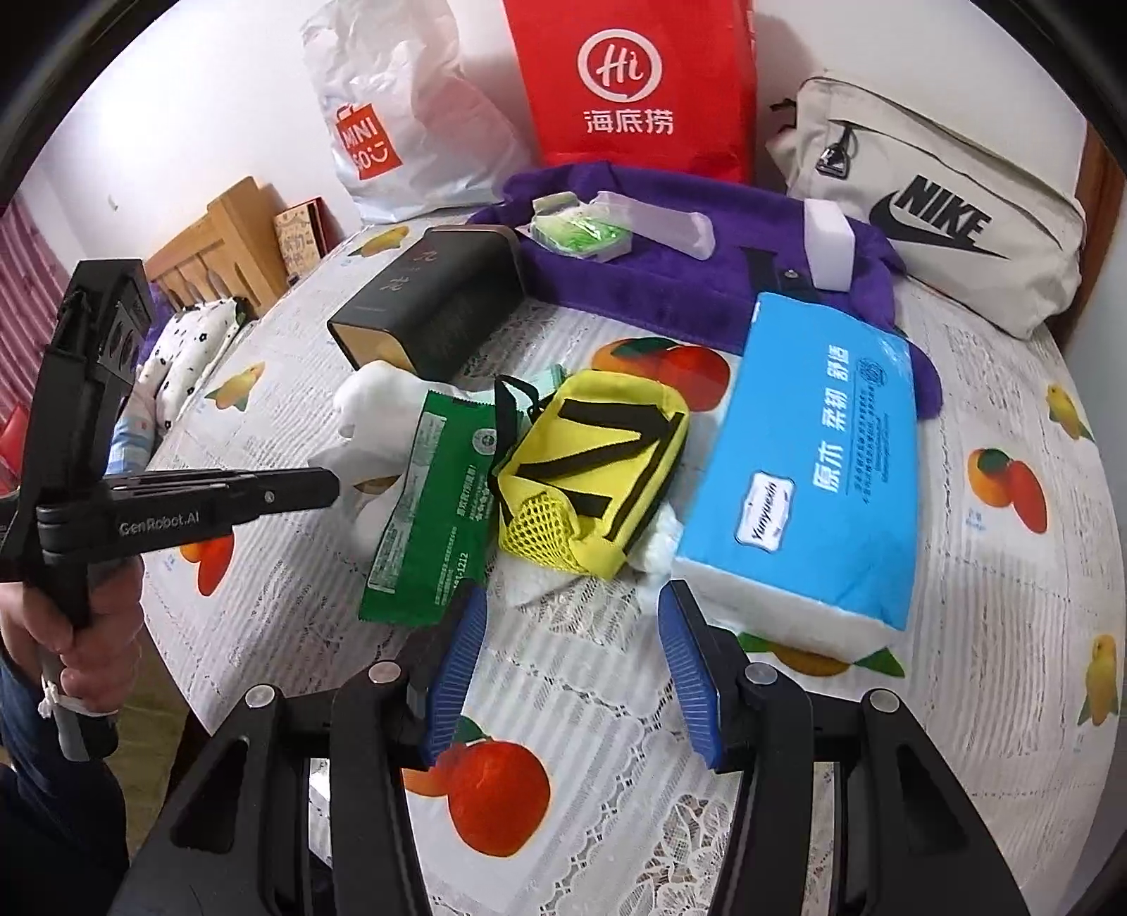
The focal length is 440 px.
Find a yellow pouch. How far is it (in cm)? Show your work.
Location: (584, 481)
Endpoints: (497, 454), (667, 486)
Size in the image = √((667 - 497)² + (486 - 454)²) = 173 px
True size ≈ 8.1 cm
Distance = focal length × true size / size in the image = 440 × 8.1 / 173 = 20.6 cm
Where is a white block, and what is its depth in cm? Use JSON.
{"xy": [831, 239], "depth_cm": 23.3}
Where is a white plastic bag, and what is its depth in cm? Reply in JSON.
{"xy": [420, 141], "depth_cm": 33.4}
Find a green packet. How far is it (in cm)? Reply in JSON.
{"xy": [436, 535], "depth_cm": 19.3}
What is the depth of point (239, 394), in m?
0.32
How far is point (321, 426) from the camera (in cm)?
27.3
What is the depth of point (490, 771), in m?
0.15
